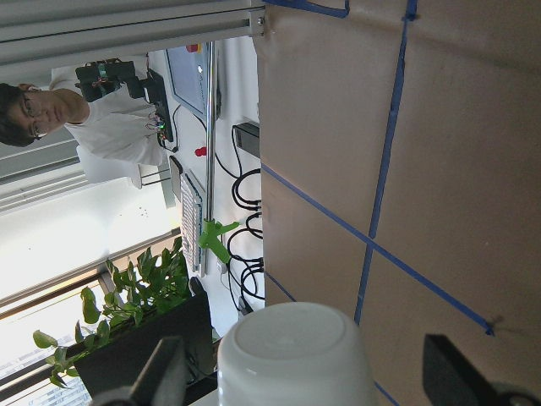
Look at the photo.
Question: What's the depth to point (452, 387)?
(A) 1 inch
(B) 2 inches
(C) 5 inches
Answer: (C)

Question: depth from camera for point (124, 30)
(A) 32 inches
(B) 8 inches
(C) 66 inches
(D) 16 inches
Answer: (D)

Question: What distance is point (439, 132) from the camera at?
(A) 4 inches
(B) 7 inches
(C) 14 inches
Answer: (C)

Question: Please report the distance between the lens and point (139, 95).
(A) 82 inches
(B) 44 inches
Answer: (B)

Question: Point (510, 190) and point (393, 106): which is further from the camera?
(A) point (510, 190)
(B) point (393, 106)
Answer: (B)

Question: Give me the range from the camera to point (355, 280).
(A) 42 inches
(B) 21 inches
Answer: (B)

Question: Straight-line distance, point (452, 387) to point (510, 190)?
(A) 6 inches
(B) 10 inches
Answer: (B)

